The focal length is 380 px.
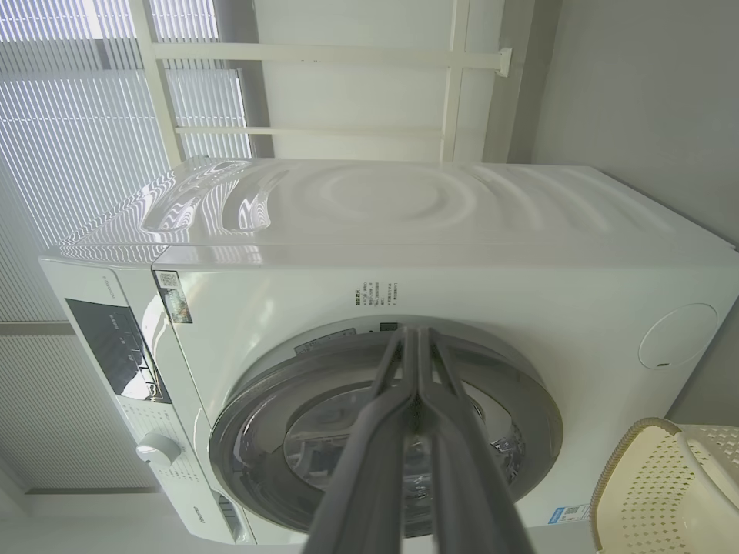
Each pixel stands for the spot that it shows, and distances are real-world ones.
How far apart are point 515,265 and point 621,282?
13.2 cm

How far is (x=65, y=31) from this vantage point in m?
1.207

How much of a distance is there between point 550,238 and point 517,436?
0.892ft

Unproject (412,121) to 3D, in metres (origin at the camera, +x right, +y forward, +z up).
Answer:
(0.140, 1.305, 0.522)

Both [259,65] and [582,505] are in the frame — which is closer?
[582,505]

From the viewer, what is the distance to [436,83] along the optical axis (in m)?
1.245

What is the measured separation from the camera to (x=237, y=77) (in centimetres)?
126.3

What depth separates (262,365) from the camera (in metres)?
0.462

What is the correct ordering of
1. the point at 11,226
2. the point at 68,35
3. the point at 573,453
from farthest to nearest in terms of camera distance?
1. the point at 11,226
2. the point at 68,35
3. the point at 573,453

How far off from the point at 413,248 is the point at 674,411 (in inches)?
19.98

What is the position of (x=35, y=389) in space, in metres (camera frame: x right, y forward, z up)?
(-1.354, 1.581, -0.459)

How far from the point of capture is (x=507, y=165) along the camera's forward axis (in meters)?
0.790

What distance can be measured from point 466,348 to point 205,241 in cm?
31.6

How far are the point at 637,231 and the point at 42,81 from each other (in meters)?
1.663

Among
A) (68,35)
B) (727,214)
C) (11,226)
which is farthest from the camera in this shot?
(11,226)

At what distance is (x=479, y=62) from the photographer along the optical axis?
1.123m

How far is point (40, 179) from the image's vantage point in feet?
4.495

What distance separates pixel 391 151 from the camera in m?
1.351

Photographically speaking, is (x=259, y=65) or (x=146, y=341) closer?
(x=146, y=341)

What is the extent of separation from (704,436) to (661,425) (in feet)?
0.146

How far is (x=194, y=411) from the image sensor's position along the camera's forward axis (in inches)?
19.96

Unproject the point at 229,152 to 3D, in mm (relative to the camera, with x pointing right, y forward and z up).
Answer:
(-474, 1355, 416)

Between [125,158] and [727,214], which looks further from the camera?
[125,158]
